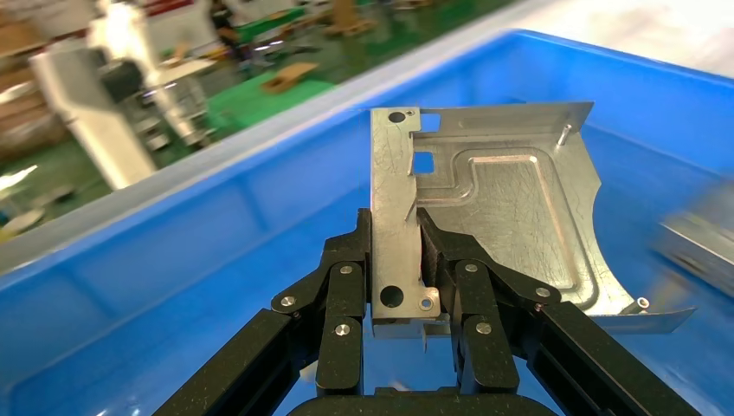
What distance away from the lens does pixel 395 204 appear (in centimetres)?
16.7

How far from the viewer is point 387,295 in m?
0.15

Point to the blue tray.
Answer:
(173,261)
